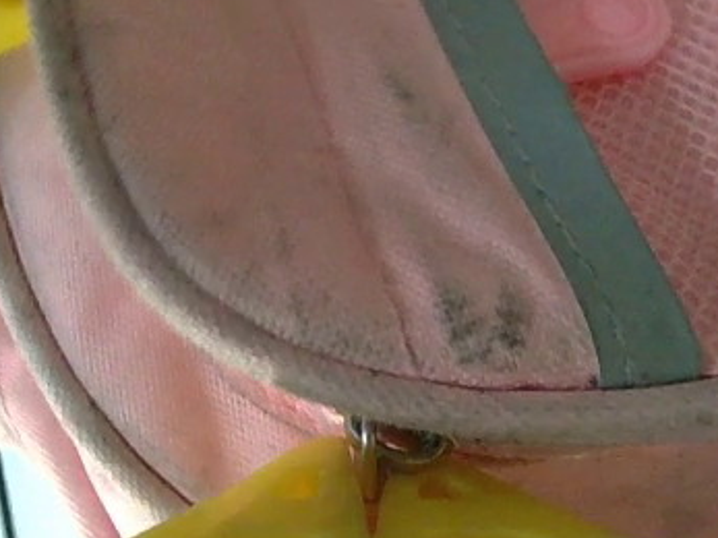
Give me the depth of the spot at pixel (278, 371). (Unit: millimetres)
80 mm
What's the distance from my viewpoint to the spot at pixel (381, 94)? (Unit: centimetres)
9.7 cm
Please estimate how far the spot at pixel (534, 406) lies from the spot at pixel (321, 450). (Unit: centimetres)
2.3 cm
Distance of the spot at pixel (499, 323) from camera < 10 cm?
Yes
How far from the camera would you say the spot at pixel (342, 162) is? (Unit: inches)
3.7 in
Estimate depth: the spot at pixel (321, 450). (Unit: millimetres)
90 mm
